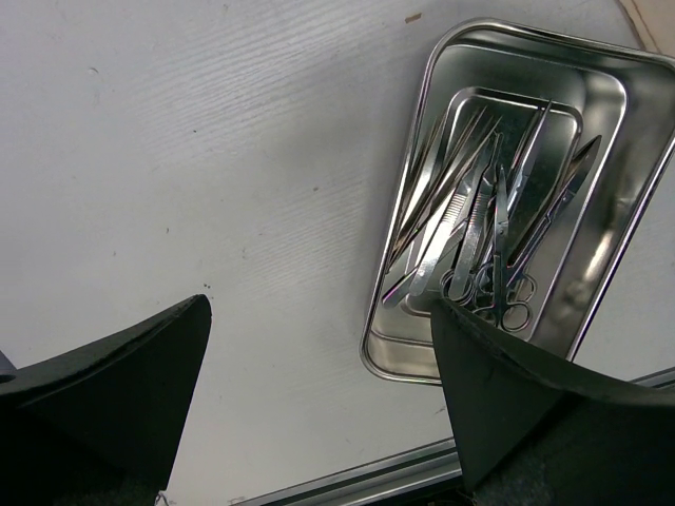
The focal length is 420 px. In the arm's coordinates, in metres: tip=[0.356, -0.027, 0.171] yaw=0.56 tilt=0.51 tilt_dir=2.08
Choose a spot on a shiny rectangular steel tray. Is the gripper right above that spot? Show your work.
Shiny rectangular steel tray: at (613, 92)
Spot straight below the gripper: (325, 200)
Error right in the picture ≈ 0.187 m
Error up in the picture ≈ 0.073 m
Picture right, in the arm's axes = (cos(yaw), sin(yaw)) = (cos(0.56), sin(0.56)) = (0.847, 0.531)
Picture up, in the arm's axes = (-sin(yaw), cos(yaw)) = (-0.531, 0.847)
Move = error right × picture right + error up × picture up = 0.187 × (0.847, 0.531) + 0.073 × (-0.531, 0.847) = (0.120, 0.161) m
Goal = tip + move = (0.356, -0.027) + (0.120, 0.161) = (0.476, 0.134) m
Distance to move = √(0.120² + 0.161²) = 0.201 m
Lined up (within 0.02 m)? 0.201 ≥ 0.02, so no
